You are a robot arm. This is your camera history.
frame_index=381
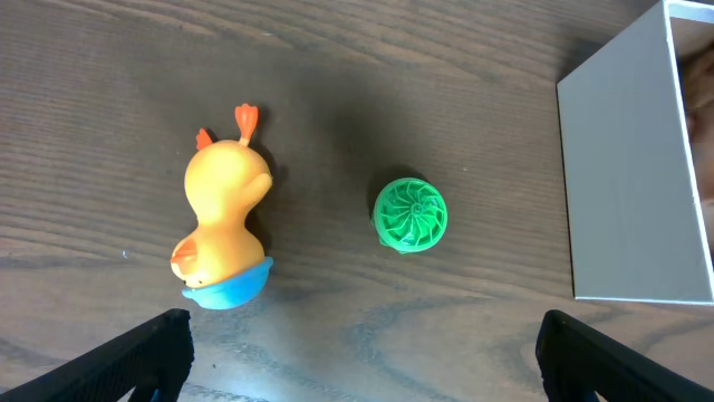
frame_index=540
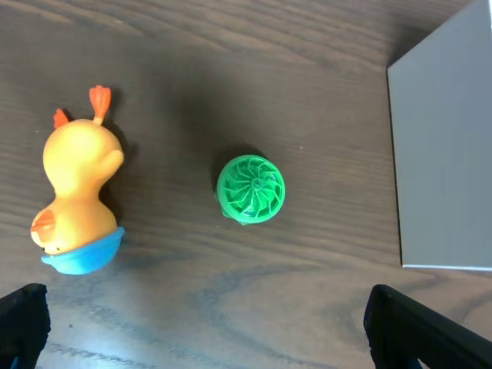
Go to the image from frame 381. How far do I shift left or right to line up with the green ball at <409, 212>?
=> right by 3.4 cm
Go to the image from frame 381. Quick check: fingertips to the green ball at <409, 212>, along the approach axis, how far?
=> 14.5 cm
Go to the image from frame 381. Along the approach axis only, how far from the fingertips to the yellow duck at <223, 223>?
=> 11.6 cm
